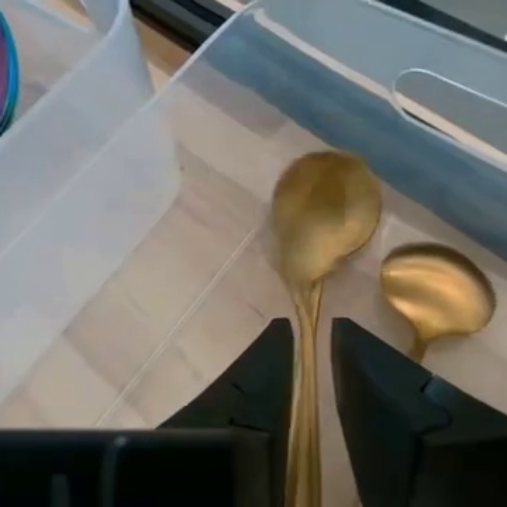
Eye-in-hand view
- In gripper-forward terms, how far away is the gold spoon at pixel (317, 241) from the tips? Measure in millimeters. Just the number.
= 56
